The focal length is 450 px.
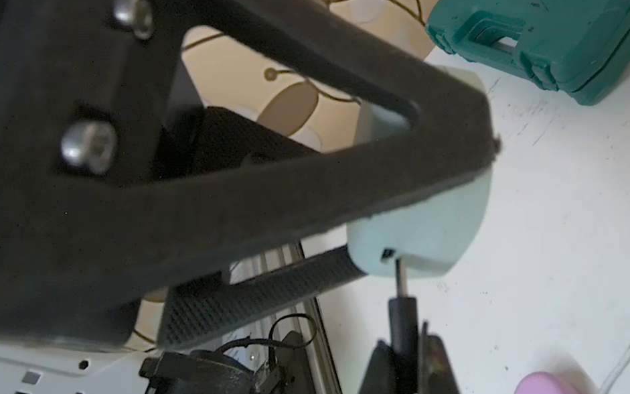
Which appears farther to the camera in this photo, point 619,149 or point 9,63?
point 619,149

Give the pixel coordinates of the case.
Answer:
[426, 218]

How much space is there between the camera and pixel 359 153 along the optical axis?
77mm

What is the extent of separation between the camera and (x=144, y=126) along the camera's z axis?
79 mm

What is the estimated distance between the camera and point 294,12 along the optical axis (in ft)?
0.26

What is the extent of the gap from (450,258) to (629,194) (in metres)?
0.26

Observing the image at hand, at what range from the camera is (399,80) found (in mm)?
81

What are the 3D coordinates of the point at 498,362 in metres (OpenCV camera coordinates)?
(0.132, 0.107, 0.322)

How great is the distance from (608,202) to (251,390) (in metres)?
0.30

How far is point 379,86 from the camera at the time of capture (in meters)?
0.08

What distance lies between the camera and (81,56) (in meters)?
0.07

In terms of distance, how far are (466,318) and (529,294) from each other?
5.7 cm

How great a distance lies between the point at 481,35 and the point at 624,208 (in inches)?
9.30

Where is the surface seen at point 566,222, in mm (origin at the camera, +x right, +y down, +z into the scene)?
(189, 19, 317)

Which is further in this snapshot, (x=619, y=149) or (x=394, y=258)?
(x=619, y=149)

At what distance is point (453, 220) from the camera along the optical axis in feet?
0.32

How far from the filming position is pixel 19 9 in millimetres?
67

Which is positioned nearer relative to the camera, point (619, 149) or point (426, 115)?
point (426, 115)

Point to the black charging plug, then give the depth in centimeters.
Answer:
(400,317), 9.3 centimeters
